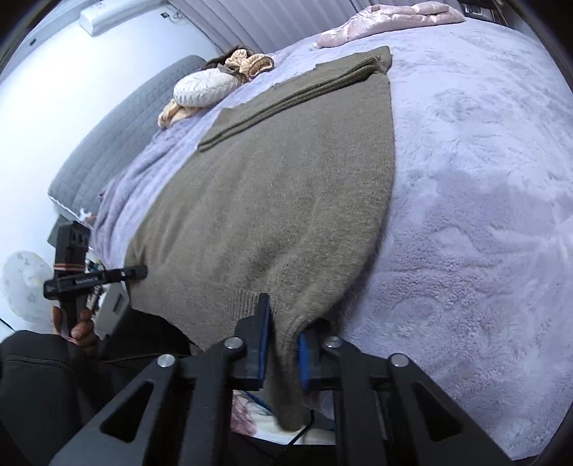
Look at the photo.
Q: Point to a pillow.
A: <204, 90>
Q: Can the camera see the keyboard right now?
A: no
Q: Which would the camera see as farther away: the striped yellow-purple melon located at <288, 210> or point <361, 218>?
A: not in view
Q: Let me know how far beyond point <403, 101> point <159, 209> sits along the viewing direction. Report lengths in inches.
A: 6.9
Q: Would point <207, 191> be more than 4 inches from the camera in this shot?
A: yes
